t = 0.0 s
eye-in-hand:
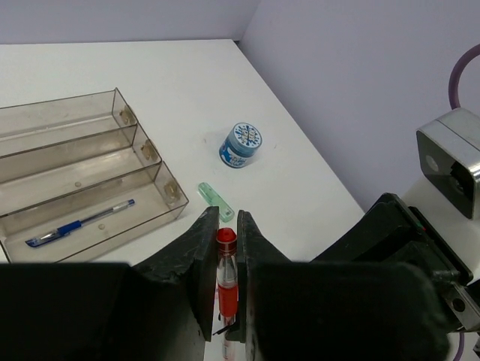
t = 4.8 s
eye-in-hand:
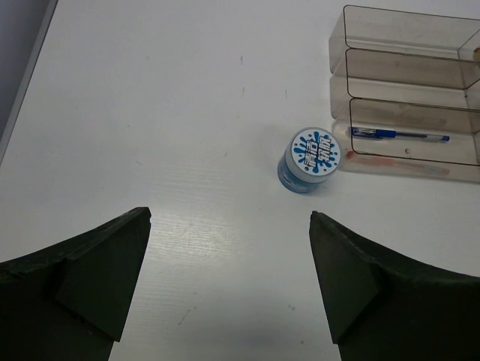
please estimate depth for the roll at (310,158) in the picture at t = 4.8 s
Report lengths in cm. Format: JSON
{"estimate_cm": 33.8}

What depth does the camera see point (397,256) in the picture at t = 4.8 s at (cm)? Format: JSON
{"estimate_cm": 8.7}

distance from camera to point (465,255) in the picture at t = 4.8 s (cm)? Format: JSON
{"estimate_cm": 39.0}

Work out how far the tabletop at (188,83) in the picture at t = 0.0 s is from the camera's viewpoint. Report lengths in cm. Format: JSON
{"estimate_cm": 67.9}

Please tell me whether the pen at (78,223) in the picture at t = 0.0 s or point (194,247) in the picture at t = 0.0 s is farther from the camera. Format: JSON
{"estimate": "pen at (78,223) in the picture at t = 0.0 s"}

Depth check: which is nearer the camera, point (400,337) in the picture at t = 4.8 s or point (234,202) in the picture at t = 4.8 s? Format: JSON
{"estimate": "point (400,337) in the picture at t = 4.8 s"}

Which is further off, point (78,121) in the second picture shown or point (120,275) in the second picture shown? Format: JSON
{"estimate": "point (78,121) in the second picture shown"}

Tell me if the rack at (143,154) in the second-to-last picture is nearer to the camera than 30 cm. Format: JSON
{"estimate": false}

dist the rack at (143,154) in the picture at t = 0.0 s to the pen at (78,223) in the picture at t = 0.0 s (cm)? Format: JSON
{"estimate_cm": 15.1}

